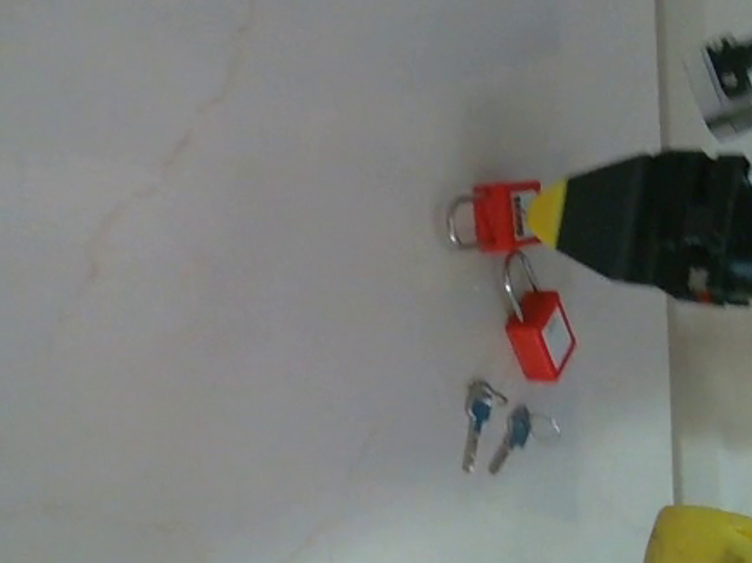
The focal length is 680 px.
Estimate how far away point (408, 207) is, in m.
0.353
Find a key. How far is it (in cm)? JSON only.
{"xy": [520, 421], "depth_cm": 42.7}
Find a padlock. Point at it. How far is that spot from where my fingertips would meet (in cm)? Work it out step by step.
Where the fingertips would meet: at (303, 543), depth ≈ 9.4 cm
Padlock: at (543, 342), depth ≈ 41.1 cm
Ahead = object depth - fingertip depth = 41.1 - 9.4 = 31.7 cm
Right of the fingertips ≈ 15.0 cm
Down from the fingertips ≈ -0.3 cm
Total distance = sqrt(ahead^2 + right^2 + down^2) = sqrt(31.7^2 + 15.0^2 + (-0.3)^2) = 35.1 cm
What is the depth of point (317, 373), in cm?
30.7
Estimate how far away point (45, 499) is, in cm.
22.2
